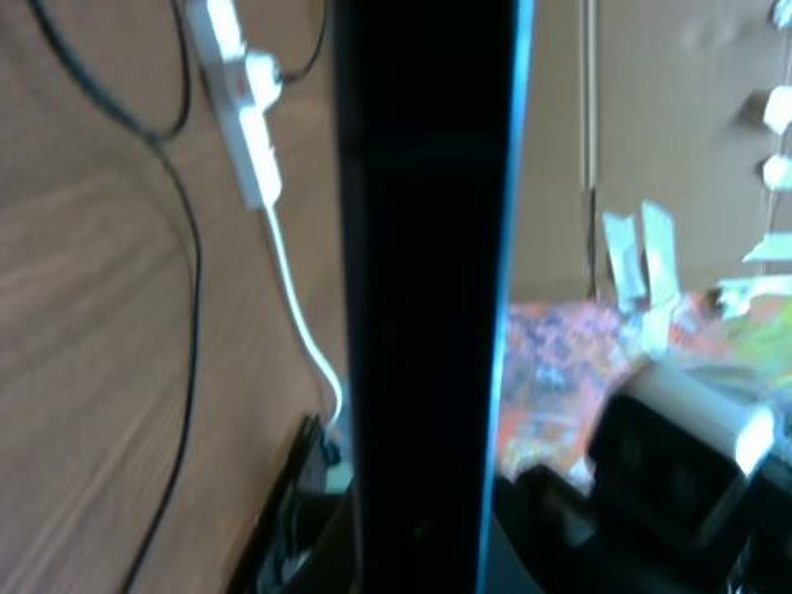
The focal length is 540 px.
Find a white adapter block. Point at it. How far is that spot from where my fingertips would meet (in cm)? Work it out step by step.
Where the fingertips would meet: at (418, 487), depth: about 9.5 cm
White adapter block: at (241, 71), depth: about 50.3 cm
Ahead = object depth - fingertip depth = 50.3 - 9.5 = 40.8 cm
Right of the fingertips: about -17.1 cm
Down from the fingertips: about -24.7 cm
Straight-line distance = sqrt(ahead^2 + right^2 + down^2) = sqrt(40.8^2 + (-17.1)^2 + (-24.7)^2) = 50.7 cm
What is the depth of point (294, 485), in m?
0.598
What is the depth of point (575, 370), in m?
1.111
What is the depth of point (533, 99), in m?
0.858
